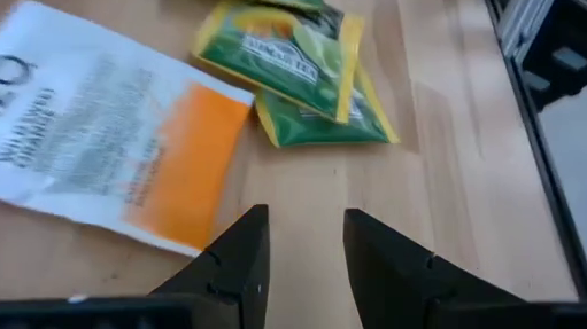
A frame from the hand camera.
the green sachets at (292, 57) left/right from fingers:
0.4 centimeters to the left
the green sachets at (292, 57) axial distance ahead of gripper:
5.9 centimeters
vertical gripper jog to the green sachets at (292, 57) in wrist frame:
4.2 centimeters up
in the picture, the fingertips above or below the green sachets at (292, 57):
below
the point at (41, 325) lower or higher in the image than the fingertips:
lower
